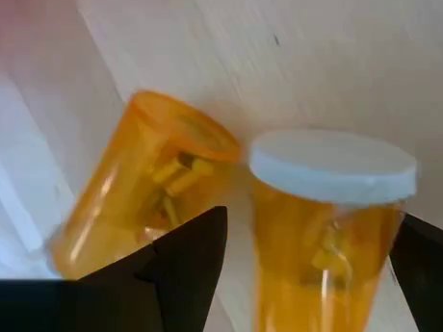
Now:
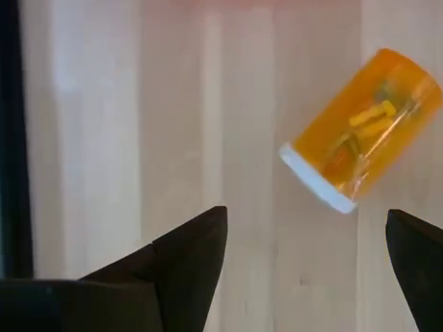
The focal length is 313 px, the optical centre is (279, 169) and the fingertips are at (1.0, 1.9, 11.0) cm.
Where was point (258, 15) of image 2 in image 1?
[0, 89]
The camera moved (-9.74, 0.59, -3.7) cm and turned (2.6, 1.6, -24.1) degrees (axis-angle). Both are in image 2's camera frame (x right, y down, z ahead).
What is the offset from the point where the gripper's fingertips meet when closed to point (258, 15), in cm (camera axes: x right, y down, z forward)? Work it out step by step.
Same point in image 1: (0, 89)
Lens distortion: small
Without the rotation = (0, 89) rotated by (-2.6, -1.6, 24.1) degrees = (45, -7)
Disparity in x = 45 − 258 = -213 px
Pixels from centre = 45 − 279 = -234 px
Depth = (focal length × move right − pixels from centre × move ahead) ÷ disparity = (313 × (-9.74) − (-234) × (-3.7)) ÷ (-213) = (-3048.62 − 865.8) ÷ (-213) = -3914.42 ÷ (-213) = 18.4 cm
Right of the camera = (x − centre x) × depth ÷ focal length = (258 − 279) × 18.4 ÷ 313 = -1.2 cm
Down from the camera = (y − centre y) × depth ÷ focal length = (15 − 169) × 18.4 ÷ 313 = -9.1 cm
Offset = (right, down, depth) − fingertips = (-1.2, -9.1, 18.4) − (1.0, 1.9, 11.0) = (-2.2, -11.0, 7.4) cm
Between the fingers? no
